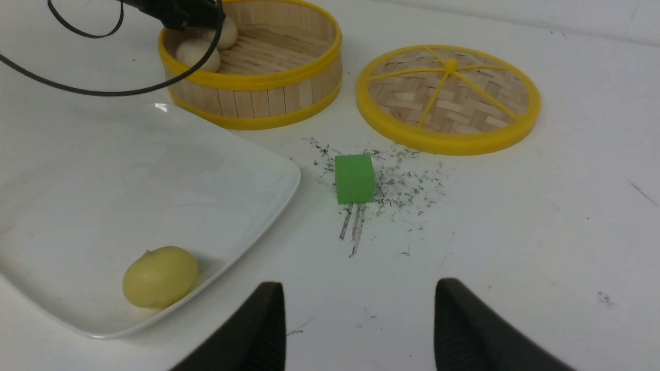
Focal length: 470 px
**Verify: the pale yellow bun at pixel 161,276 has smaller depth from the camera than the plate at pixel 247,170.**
Yes

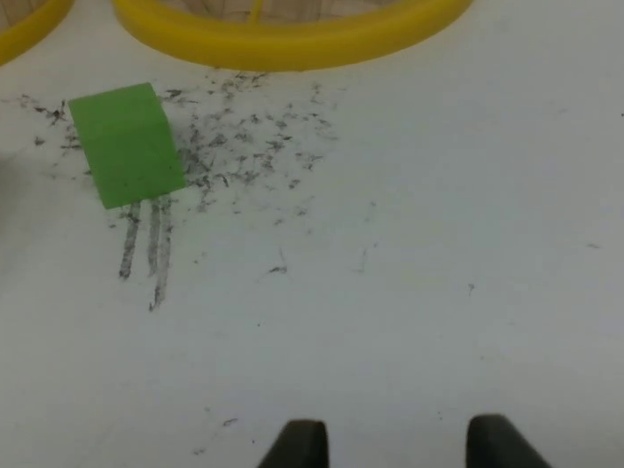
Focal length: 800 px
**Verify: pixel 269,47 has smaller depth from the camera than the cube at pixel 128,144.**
No

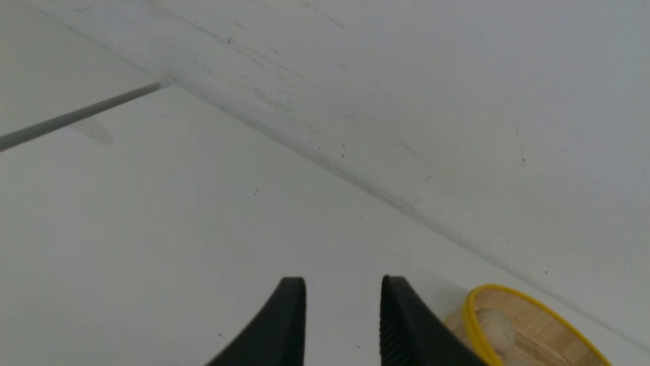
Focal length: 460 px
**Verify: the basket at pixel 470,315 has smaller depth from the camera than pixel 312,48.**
Yes

